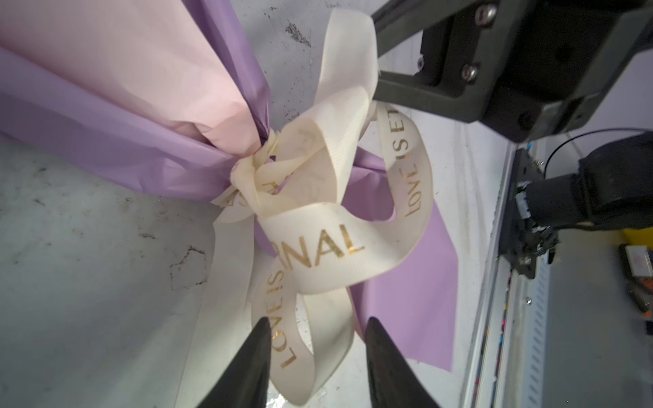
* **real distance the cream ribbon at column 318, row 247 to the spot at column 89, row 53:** 9.7 cm
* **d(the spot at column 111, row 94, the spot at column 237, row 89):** 4.4 cm
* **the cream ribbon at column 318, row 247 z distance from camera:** 7.8 cm
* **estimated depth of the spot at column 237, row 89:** 10.0 cm
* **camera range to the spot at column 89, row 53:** 7.6 cm
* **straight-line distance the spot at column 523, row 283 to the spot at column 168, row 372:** 40.7 cm
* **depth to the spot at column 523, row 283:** 31.4 cm
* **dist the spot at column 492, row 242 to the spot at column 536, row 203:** 9.0 cm
